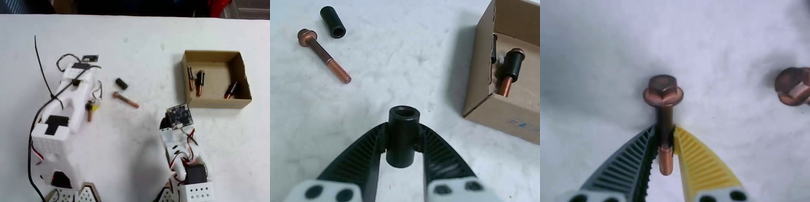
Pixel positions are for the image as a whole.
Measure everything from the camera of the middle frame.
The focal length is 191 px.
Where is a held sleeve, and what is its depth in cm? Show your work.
Location: (402, 136)
Opposite edges: (404, 105), (404, 167)
Size in the image = 167 − 105 = 62 px
Physical size ≈ 4.2 cm
Distance = focal length × physical size / size in the image = 191 × 4.2 / 62 = 12.9 cm
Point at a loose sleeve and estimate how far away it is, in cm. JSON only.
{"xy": [332, 21], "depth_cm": 21.0}
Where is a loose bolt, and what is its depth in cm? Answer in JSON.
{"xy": [324, 55], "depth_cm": 19.7}
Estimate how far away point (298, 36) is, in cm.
20.1
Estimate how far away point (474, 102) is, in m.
0.179
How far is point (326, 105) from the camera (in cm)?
18.5
